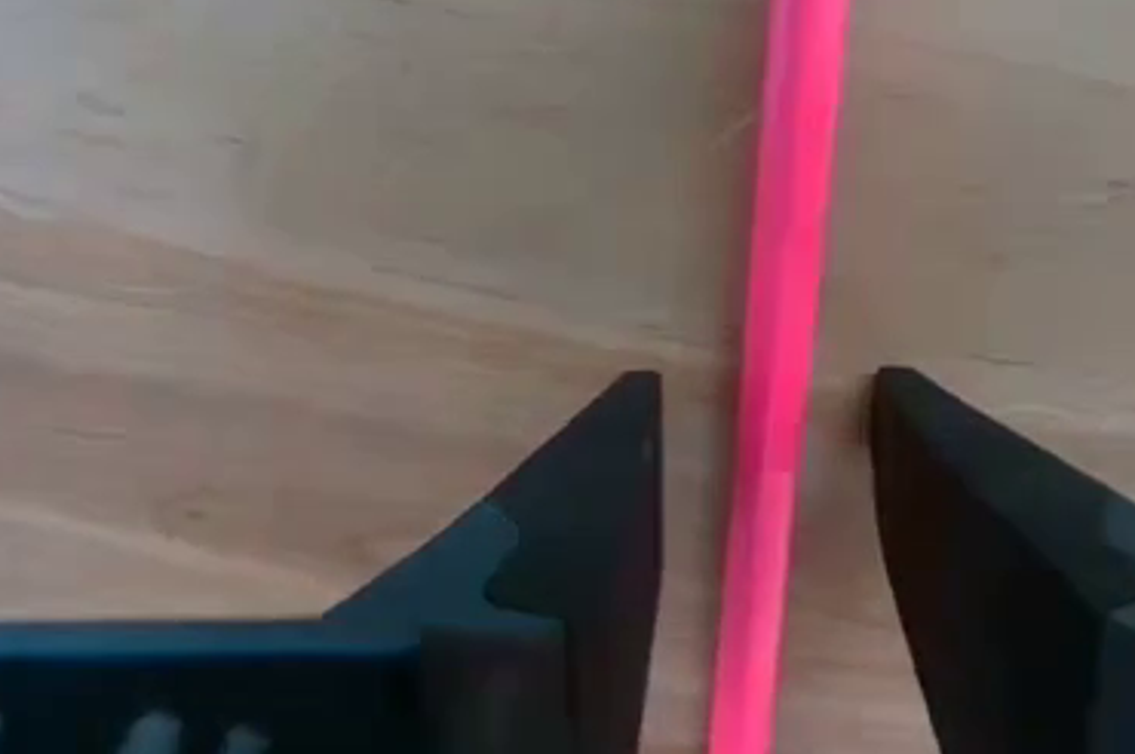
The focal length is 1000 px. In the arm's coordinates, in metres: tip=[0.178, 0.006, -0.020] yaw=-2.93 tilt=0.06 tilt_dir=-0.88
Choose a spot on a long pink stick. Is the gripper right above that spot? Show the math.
Long pink stick: pixel (799, 197)
Where the gripper would land: (781, 410)
Offset right in the image ≈ 0.001 m
Offset up in the image ≈ 0.026 m
Image right, in the arm's axes = (cos(yaw), sin(yaw)) = (cos(-2.93), sin(-2.93)) = (-0.978, -0.210)
Image up, in the arm's axes = (-sin(yaw), cos(yaw)) = (0.210, -0.978)
Move = offset right * image right + offset up * image up = 0.001 * (-0.978, -0.210) + 0.026 * (0.210, -0.978) = (0.004, -0.026) m
Goal = tip + move = (0.178, 0.006) + (0.004, -0.026) = (0.182, -0.020) m
Distance to move = sqrt(0.004^2 + (-0.026)^2) = 0.026 m
Lined up (within 0.02 m)? 0.026 >= 0.02, so no
